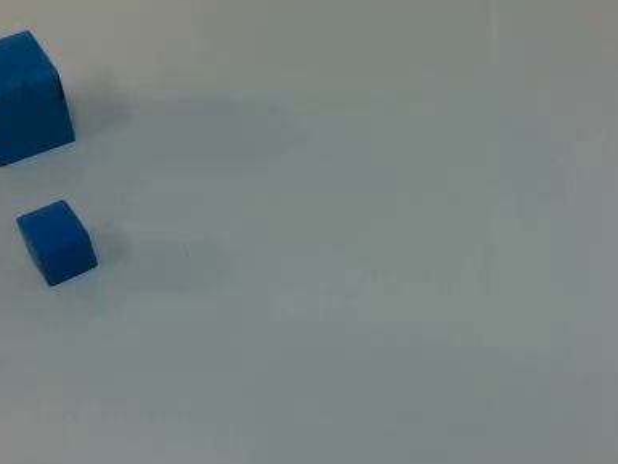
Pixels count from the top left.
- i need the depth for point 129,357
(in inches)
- 19.1 in
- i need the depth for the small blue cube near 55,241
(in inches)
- 19.9 in
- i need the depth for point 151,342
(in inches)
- 19.4 in
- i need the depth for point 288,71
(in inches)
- 25.6 in
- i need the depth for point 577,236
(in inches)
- 21.4 in
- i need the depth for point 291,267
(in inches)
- 20.8 in
